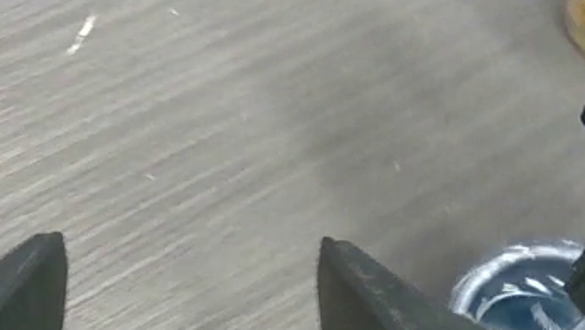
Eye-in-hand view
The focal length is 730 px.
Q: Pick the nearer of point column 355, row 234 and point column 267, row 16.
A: The nearer one is point column 355, row 234.
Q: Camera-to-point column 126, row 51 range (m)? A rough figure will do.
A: Point column 126, row 51 sits about 0.31 m away.
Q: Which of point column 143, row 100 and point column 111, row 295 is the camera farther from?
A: I'd go with point column 143, row 100.
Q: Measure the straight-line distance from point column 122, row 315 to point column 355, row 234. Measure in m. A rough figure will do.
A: Best guess: 0.09 m.
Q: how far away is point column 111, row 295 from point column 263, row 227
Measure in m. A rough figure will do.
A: I'd say 0.06 m.
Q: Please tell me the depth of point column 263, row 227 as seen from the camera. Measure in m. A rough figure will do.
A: Close to 0.28 m.
